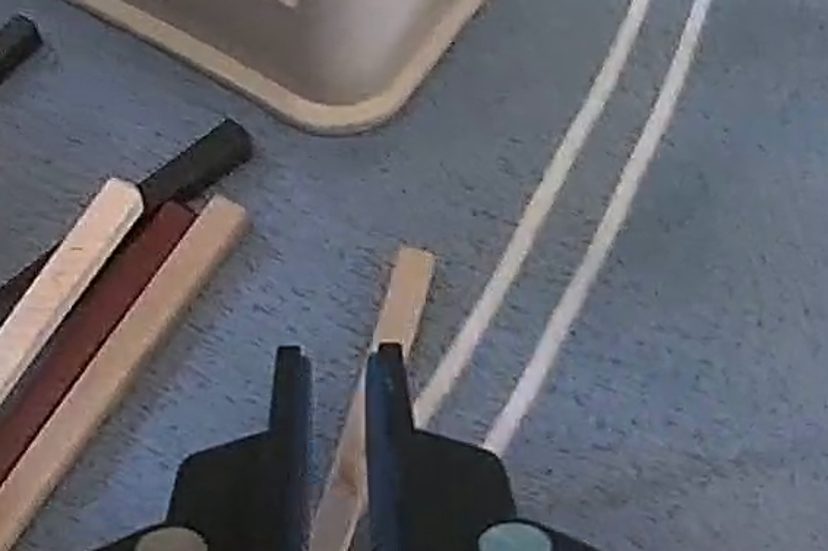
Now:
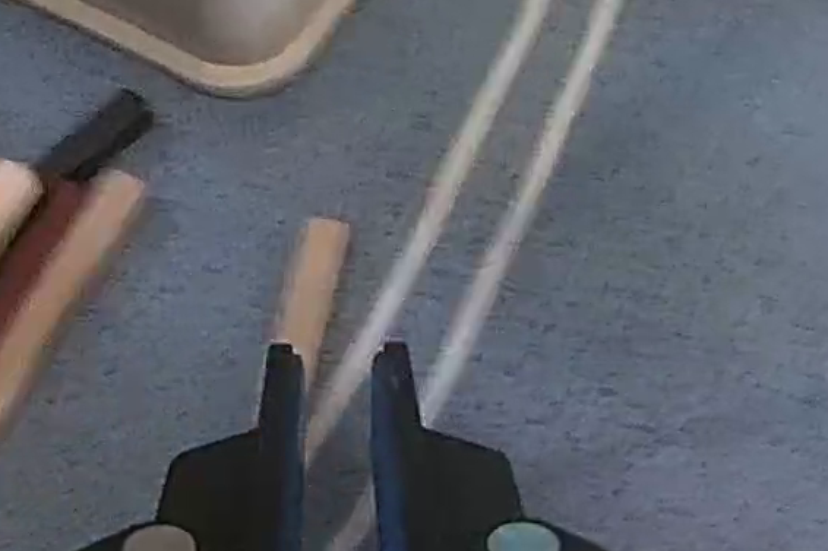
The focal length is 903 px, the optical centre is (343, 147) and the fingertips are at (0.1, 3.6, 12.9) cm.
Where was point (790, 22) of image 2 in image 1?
out of view
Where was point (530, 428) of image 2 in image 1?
[596, 454]
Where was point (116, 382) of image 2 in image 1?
[207, 394]
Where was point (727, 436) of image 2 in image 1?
[773, 469]
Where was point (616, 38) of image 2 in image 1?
[684, 101]
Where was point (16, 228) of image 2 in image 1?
[116, 245]
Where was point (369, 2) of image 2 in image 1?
[457, 53]
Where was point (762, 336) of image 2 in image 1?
[808, 378]
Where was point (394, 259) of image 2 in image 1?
[476, 292]
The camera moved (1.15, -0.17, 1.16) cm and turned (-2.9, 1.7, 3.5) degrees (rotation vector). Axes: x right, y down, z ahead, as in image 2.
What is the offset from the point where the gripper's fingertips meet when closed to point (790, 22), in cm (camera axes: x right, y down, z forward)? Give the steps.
Match in image 1: out of view, so can't triangulate
Depth by eye ≈ 15.1 cm
Right of the camera ≈ 8.3 cm
Down from the camera ≈ -2.3 cm
From the fingertips = (right, down, depth) - fingertips = (8.3, -2.3, 15.1) - (0.1, 3.6, 12.9) = (8.2, -5.9, 2.2) cm
Would closing now pinch that exact spot? no
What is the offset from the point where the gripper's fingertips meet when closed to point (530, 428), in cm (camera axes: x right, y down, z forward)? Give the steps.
Match in image 1: (596, 454)
Lens distortion: too large to triangulate
Depth by eye ≈ 12.8 cm
Right of the camera ≈ 2.8 cm
Down from the camera ≈ 4.2 cm
From the fingertips = (right, down, depth) - fingertips = (2.8, 4.2, 12.8) - (0.1, 3.6, 12.9) = (2.7, 0.6, -0.1) cm
Would closing now pinch that exact spot? maybe
